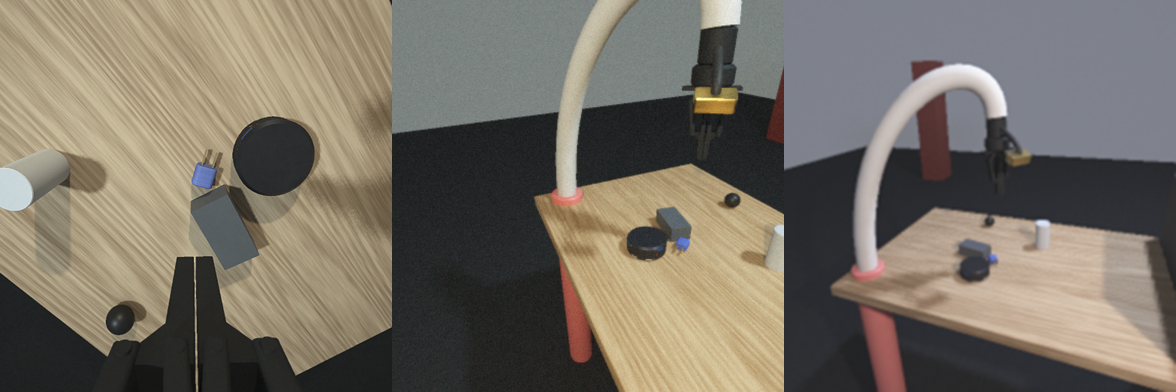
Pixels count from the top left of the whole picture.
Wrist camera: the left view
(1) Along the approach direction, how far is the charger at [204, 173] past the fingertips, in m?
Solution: 0.200 m forward.
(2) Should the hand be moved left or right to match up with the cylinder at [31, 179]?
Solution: From what I can see, left.
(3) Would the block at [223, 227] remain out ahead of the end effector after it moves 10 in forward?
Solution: No.
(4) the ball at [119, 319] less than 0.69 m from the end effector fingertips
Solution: Yes.
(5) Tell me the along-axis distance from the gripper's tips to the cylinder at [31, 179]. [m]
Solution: Approx. 0.144 m.
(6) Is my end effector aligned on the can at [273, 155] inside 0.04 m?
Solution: No.
